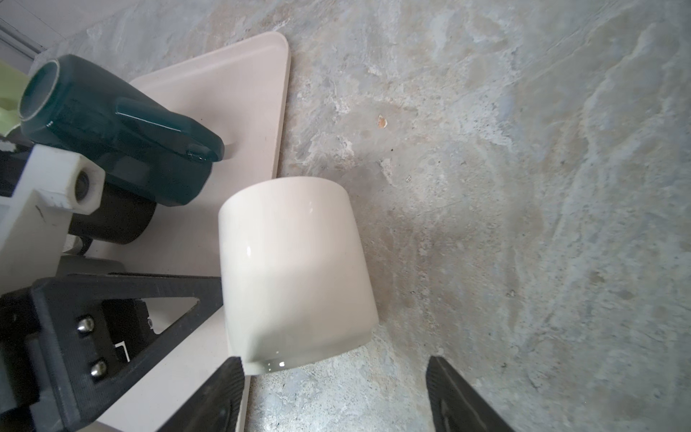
Estimate how far the dark green mug at x=85, y=113 sits to the left or right of the gripper tips. Round it. Don't use digits. Eighteen centimetres to the left
What is the forward (approach-axis) distance from the jaw tips to the dark green mug at x=85, y=113? Round it. Don't use digits. Thirteen centimetres
Need the vertical delta between the gripper's pointing axis and the dark green mug at x=85, y=113 in tool coordinates. Round it. Don't use digits. Eight centimetres up
